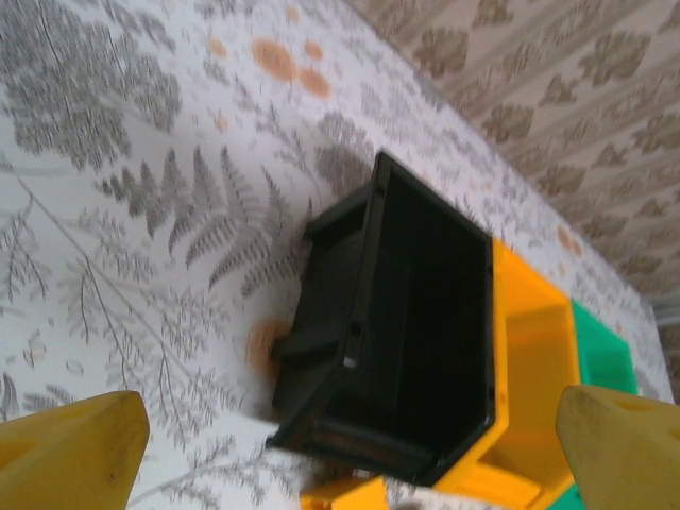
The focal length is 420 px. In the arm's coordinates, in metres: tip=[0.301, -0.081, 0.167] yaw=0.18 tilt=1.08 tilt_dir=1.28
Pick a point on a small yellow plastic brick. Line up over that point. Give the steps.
Small yellow plastic brick: pixel (353, 493)
Going straight down, the gripper lands at: (148, 434)
Gap right in the image ≈ 0.103 m
Gap up in the image ≈ -0.029 m
Image right, in the arm's axes = (cos(yaw), sin(yaw)) = (cos(0.18), sin(0.18)) = (0.984, 0.179)
Image up, in the arm's axes = (-sin(yaw), cos(yaw)) = (-0.179, 0.984)
Move = gap right × image right + gap up × image up = 0.103 × (0.984, 0.179) + (-0.029) × (-0.179, 0.984) = (0.107, -0.010) m
Goal = tip + move = (0.301, -0.081) + (0.107, -0.010) = (0.408, -0.091) m
Distance to move = √(0.107² + (-0.010)²) = 0.107 m
Lined up before moving (within 0.02 m)? 0.107 ≥ 0.02, so no
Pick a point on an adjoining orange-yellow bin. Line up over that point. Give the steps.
Adjoining orange-yellow bin: pixel (527, 385)
Going straight down, the gripper lands at: (148, 434)
Gap right in the image ≈ 0.297 m
Gap up in the image ≈ 0.045 m
Image right, in the arm's axes = (cos(yaw), sin(yaw)) = (cos(0.18), sin(0.18)) = (0.984, 0.179)
Image up, in the arm's axes = (-sin(yaw), cos(yaw)) = (-0.179, 0.984)
Move = gap right × image right + gap up × image up = 0.297 × (0.984, 0.179) + 0.045 × (-0.179, 0.984) = (0.284, 0.097) m
Goal = tip + move = (0.301, -0.081) + (0.284, 0.097) = (0.585, 0.016) m
Distance to move = √(0.284² + 0.097²) = 0.300 m
Lined up before moving (within 0.02 m)? 0.300 ≥ 0.02, so no
